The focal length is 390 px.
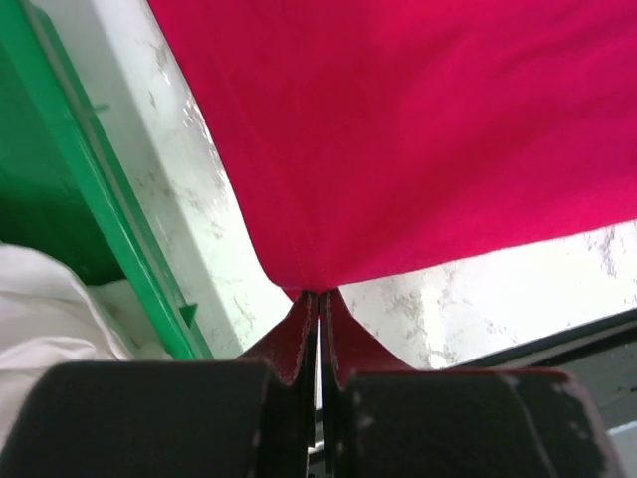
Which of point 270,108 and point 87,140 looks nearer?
point 87,140

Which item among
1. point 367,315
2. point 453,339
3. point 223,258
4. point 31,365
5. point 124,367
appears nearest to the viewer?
point 124,367

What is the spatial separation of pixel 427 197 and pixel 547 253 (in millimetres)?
141

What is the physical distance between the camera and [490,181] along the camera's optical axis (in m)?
0.222

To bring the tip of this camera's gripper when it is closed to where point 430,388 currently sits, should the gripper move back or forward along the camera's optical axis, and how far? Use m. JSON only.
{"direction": "back", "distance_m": 0.117}

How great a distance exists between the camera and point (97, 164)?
158 millimetres

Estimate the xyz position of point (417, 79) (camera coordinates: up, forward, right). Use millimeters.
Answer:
(84, 203, 49)

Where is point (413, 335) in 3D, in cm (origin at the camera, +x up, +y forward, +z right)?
(-7.4, 30.7, 7.0)

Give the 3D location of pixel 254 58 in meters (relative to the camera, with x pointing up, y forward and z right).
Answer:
(0.089, 0.189, -0.034)

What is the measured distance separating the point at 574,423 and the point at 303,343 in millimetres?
63

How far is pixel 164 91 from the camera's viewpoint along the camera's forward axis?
0.204m

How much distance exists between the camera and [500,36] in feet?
0.674

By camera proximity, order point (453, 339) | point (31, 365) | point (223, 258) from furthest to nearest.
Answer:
point (453, 339)
point (223, 258)
point (31, 365)

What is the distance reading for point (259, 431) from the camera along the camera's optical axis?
3.4 cm

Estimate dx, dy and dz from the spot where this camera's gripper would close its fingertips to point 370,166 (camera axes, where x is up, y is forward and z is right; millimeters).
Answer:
(58, 60, 27)

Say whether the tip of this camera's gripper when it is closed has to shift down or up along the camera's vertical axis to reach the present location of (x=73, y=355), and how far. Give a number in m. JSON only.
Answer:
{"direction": "down", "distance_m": 0.033}

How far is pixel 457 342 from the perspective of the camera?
31.8 cm

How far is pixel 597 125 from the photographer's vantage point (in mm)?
224

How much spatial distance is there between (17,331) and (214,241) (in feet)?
0.352

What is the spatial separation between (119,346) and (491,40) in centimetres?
24.1

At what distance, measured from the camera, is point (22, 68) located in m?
0.138

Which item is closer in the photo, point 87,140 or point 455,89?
point 87,140

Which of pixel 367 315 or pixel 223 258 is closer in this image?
pixel 223 258

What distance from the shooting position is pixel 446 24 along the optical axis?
0.196m

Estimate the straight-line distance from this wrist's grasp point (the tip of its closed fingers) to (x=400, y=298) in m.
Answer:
0.154

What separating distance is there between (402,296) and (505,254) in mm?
82

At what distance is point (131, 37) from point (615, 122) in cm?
27.0
